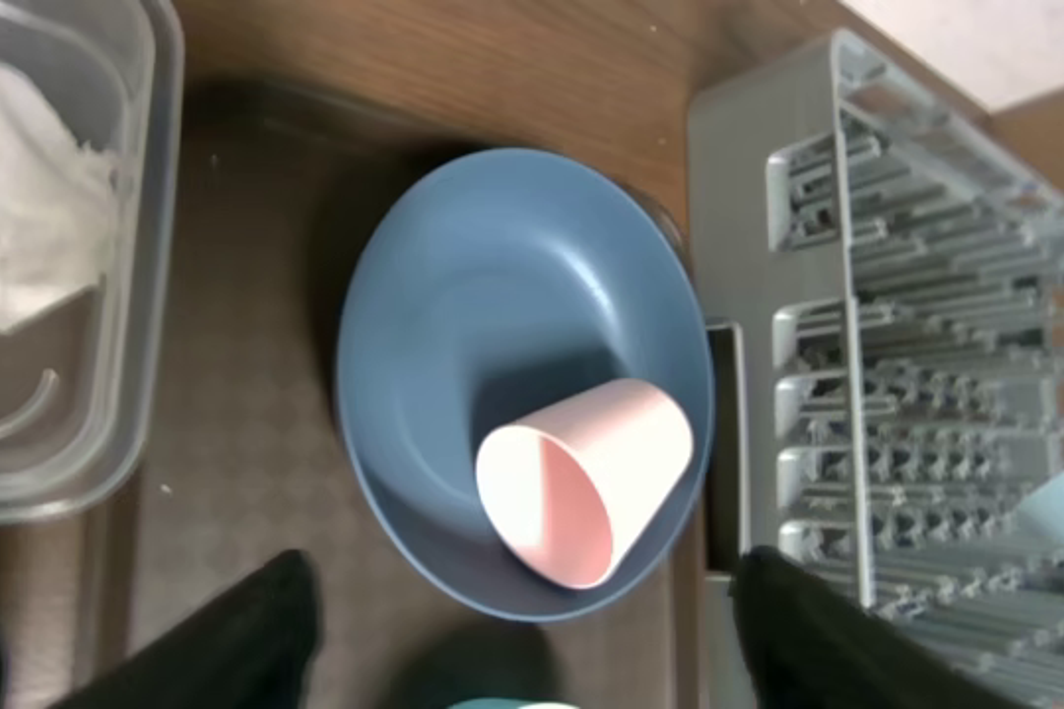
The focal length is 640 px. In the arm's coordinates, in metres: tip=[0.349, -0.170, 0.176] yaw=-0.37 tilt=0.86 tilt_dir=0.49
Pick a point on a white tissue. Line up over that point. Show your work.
White tissue: at (0, 203)
Spot straight below the gripper: (222, 504)
Offset right in the picture ~ -0.073 m
Offset up in the picture ~ 0.079 m
Picture right, in the arm's axes = (cos(yaw), sin(yaw)) = (cos(-0.37), sin(-0.37)) = (0.932, -0.362)
Picture up, in the arm's axes = (-sin(yaw), cos(yaw)) = (0.362, 0.932)
Move = offset right * picture right + offset up * picture up = -0.073 * (0.932, -0.362) + 0.079 * (0.362, 0.932) = (-0.039, 0.100) m
Target = tip + move = (0.349, -0.170) + (-0.039, 0.100) = (0.310, -0.070) m
Length of the move = sqrt((-0.039)**2 + 0.100**2) = 0.107 m
Lined up before moving (within 0.02 m)? 0.107 >= 0.02, so no
